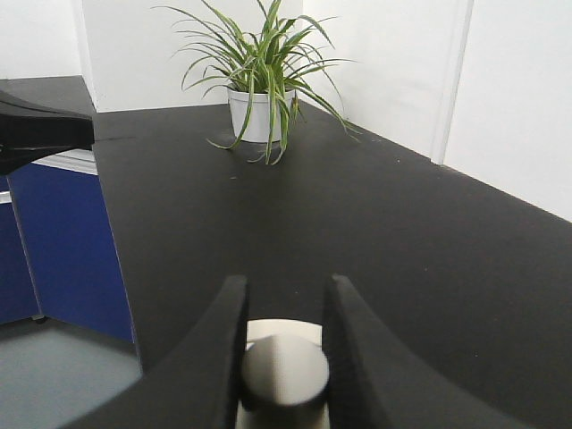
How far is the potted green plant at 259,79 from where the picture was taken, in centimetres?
107.9 centimetres.
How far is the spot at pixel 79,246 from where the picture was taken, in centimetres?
132.4 centimetres.
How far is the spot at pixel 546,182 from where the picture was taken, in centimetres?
81.3 centimetres.
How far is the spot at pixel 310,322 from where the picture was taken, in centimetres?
52.5 centimetres.
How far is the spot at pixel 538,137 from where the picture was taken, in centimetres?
81.3 centimetres.
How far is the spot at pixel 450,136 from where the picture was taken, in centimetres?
100.5 centimetres.
